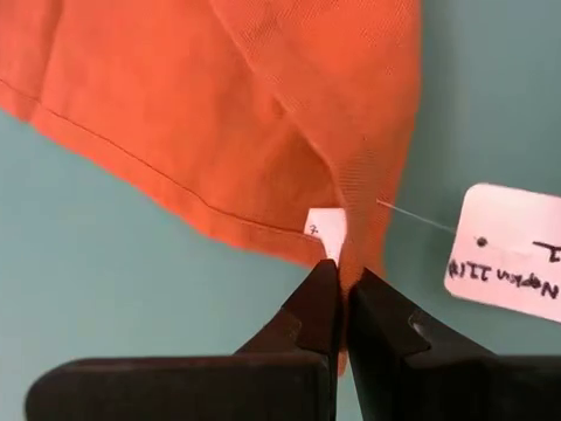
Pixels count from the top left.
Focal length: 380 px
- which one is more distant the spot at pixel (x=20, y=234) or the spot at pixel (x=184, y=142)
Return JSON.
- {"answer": "spot at pixel (x=20, y=234)"}
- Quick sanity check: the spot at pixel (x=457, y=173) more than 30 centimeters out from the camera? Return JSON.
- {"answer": false}
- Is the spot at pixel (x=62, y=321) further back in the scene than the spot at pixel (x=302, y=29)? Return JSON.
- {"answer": true}
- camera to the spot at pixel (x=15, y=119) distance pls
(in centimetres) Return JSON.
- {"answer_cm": 20.2}
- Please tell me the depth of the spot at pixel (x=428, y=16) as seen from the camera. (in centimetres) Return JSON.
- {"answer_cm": 12.2}
